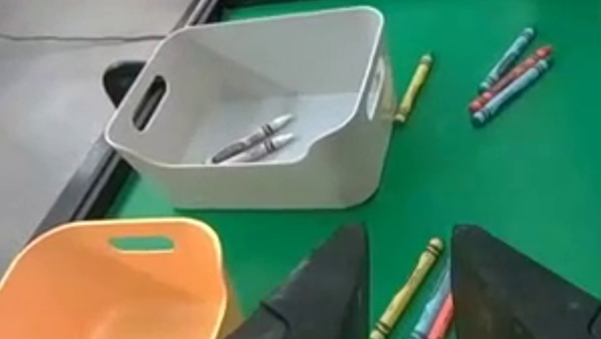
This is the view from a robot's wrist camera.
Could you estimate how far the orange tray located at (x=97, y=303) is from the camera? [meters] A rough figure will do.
0.46 m

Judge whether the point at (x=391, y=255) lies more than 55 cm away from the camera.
no

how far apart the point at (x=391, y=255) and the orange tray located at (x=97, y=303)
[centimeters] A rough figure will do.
20 cm

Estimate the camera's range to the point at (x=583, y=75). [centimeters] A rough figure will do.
47 cm

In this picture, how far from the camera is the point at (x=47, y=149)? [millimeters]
2249 mm

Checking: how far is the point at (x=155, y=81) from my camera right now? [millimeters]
555 mm

